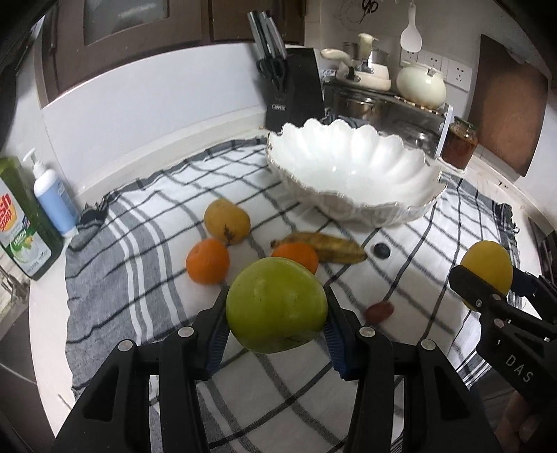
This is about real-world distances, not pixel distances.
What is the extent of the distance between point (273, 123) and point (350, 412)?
0.581 metres

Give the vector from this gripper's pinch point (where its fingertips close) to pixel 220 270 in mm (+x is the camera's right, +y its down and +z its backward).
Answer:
(-53, -2, -70)

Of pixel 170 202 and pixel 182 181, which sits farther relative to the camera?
pixel 182 181

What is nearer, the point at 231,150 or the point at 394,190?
the point at 394,190

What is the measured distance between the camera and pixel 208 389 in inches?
5.55

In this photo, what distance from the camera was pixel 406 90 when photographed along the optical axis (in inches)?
16.41

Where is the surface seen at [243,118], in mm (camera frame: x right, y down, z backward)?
(-84, -304, -487)

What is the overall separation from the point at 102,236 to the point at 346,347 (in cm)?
36.6

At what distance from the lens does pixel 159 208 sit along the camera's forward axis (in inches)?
11.99

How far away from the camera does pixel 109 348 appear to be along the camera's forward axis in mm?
151

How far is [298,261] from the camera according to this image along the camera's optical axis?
0.626 ft

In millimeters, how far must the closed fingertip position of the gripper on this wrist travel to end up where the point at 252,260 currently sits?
109

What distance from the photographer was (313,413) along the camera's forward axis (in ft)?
0.420

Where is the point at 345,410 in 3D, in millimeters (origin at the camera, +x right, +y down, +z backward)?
(58, 145, -127)

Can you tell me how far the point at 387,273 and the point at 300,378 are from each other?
0.149 m

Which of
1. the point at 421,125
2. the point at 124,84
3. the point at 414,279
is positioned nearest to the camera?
the point at 414,279

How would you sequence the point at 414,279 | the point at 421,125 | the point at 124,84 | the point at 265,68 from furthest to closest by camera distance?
1. the point at 421,125
2. the point at 265,68
3. the point at 124,84
4. the point at 414,279

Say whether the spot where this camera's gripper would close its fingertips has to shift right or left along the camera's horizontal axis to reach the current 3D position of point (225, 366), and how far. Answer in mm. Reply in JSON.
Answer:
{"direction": "left", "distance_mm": 44}

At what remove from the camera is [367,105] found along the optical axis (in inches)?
19.35

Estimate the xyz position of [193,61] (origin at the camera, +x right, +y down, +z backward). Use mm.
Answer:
(-176, -373, -319)

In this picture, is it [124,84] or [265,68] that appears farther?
[265,68]

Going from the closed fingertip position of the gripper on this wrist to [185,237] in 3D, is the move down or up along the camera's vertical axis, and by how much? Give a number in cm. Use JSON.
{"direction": "up", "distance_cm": 3.3}

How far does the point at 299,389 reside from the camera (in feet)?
0.472

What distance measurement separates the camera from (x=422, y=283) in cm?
20.6

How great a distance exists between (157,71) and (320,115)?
0.437 meters

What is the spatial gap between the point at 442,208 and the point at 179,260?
0.433m

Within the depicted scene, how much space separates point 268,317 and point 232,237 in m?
0.161
